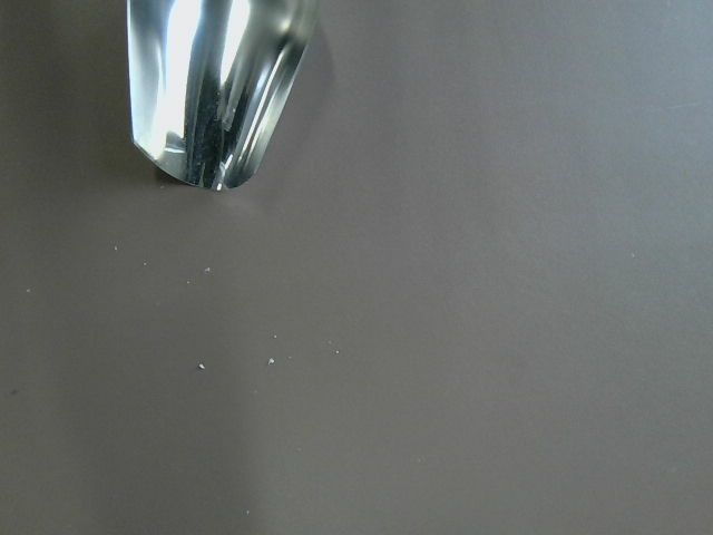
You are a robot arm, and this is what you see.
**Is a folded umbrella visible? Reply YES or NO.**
NO.

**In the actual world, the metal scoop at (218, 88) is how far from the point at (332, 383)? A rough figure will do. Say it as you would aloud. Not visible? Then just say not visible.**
Eighteen centimetres.

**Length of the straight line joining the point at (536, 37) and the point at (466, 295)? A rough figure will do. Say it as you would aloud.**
Sixteen centimetres.

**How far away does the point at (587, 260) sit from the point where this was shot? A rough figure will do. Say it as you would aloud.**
Thirty centimetres.

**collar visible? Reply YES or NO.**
NO.

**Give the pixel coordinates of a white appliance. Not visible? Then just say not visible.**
not visible

